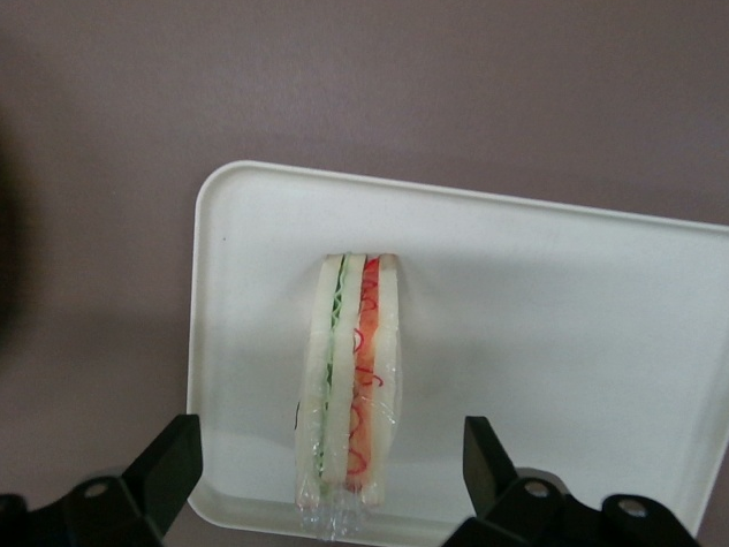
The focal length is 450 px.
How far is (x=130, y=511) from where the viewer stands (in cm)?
9.6

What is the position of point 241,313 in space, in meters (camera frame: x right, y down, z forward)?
(-0.084, 0.028, 0.306)

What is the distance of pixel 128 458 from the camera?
334 mm

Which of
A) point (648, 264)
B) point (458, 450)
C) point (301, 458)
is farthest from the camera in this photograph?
point (458, 450)

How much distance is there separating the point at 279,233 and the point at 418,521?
0.790 ft

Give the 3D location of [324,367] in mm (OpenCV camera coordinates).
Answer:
(-22, 51, 243)

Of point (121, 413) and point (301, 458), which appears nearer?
point (301, 458)

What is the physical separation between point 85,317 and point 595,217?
1.153 feet

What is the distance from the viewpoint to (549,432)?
32.0 cm

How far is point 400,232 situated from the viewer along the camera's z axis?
0.29 meters

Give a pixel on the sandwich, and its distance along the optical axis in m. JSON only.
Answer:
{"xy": [347, 382], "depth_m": 0.237}

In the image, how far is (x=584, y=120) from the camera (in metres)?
0.28

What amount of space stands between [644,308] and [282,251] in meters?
0.25

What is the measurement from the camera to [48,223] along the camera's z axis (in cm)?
29.7

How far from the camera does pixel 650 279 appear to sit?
295 mm

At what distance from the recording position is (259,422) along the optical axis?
323 mm

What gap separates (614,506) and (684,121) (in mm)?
272

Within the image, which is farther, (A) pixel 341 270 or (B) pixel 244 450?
(B) pixel 244 450

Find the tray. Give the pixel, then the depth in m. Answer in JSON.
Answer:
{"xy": [549, 331], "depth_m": 0.304}
